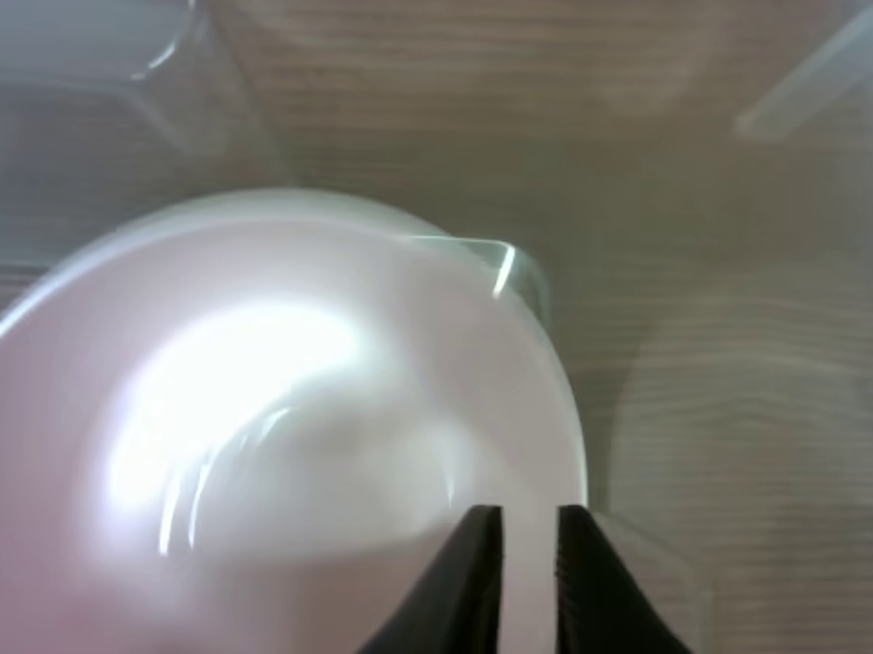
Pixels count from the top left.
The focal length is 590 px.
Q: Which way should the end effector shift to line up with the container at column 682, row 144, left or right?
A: Right
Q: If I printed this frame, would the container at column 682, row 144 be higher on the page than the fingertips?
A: Yes
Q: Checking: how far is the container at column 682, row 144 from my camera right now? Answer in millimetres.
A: 221 mm
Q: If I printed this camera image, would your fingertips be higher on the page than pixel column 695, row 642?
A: Yes
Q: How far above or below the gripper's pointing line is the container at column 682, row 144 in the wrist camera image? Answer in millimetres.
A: Up: 41 mm
